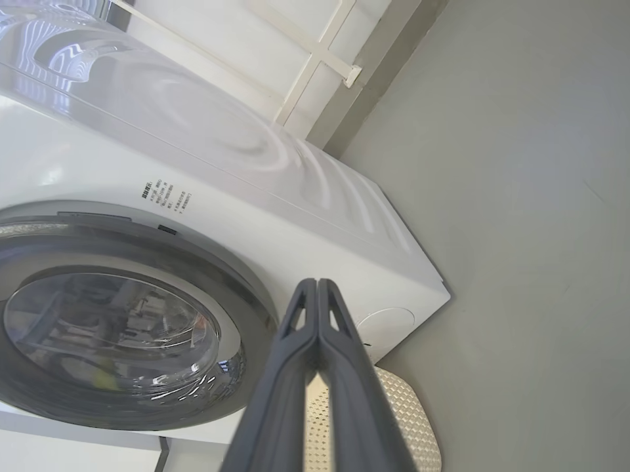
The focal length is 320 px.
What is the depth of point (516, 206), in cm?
47.4
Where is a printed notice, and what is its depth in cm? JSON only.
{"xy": [159, 192], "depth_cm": 33.7}
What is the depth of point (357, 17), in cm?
101.8
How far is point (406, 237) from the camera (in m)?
0.59
